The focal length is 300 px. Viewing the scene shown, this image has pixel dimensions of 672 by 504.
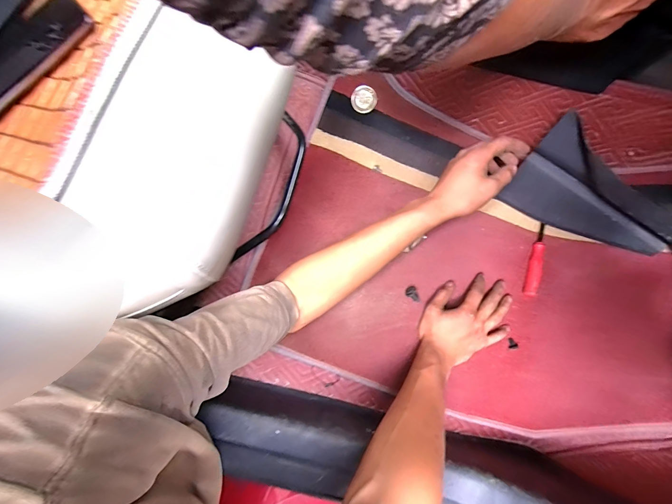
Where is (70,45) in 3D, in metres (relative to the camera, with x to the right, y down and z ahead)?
(-0.216, -0.168, 0.245)

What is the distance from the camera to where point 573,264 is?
474 mm

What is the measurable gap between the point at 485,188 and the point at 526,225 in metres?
0.212

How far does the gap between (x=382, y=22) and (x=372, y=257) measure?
300 mm

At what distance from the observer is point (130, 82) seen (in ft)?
0.797

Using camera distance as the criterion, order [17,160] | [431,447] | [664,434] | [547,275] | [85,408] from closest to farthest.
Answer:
[85,408] < [17,160] < [431,447] < [664,434] < [547,275]

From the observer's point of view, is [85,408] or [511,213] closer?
[85,408]

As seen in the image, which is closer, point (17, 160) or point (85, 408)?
point (85, 408)

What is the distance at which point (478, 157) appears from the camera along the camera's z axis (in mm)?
363

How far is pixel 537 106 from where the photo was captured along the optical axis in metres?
0.455

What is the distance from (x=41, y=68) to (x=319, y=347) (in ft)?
1.419

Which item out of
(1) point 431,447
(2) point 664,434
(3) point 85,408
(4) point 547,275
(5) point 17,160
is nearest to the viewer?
(3) point 85,408

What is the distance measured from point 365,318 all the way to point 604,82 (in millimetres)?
454

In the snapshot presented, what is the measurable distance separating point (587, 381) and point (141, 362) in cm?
54.9

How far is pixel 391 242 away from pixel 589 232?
0.338 m

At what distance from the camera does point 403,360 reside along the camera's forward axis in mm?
477

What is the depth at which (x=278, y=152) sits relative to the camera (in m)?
0.460

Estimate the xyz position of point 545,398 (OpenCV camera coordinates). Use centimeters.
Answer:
(31.1, 21.7, 44.6)

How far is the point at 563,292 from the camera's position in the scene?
0.471 metres

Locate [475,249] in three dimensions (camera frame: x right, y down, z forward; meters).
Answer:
(0.231, -0.004, 0.496)

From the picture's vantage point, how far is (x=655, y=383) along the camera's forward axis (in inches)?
15.18

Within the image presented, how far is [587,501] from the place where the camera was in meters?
0.349

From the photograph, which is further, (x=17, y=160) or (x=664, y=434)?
(x=664, y=434)
